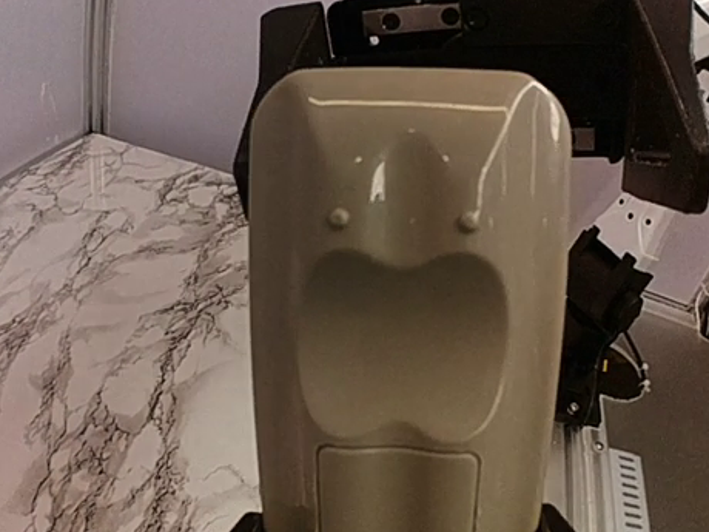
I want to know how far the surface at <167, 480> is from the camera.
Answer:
Its depth is about 34.5 centimetres.
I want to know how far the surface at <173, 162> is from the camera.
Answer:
Its depth is about 72.2 centimetres.
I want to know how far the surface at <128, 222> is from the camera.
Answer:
Its depth is about 58.7 centimetres.
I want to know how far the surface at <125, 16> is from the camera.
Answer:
Its depth is about 70.3 centimetres.
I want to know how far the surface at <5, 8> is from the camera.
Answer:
Its depth is about 52.3 centimetres.
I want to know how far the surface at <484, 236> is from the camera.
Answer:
Its depth is about 7.3 centimetres.
